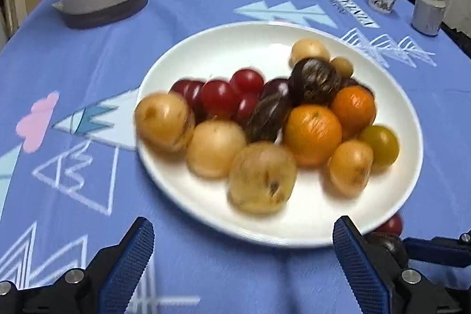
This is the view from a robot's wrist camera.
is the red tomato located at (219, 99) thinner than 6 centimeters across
yes
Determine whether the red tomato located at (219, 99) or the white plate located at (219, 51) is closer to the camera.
the red tomato
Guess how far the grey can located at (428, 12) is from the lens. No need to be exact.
40 centimeters
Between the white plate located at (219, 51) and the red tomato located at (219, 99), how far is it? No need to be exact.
12 centimeters
